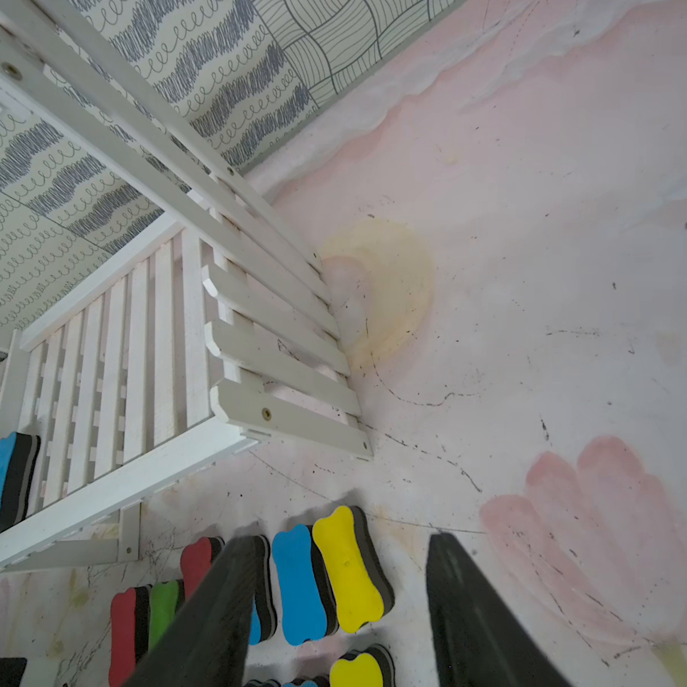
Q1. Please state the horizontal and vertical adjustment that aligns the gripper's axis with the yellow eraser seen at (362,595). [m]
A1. 0.017 m to the right / 0.176 m down.

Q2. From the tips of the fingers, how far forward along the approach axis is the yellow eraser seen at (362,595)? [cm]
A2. Roughly 9.9 cm.

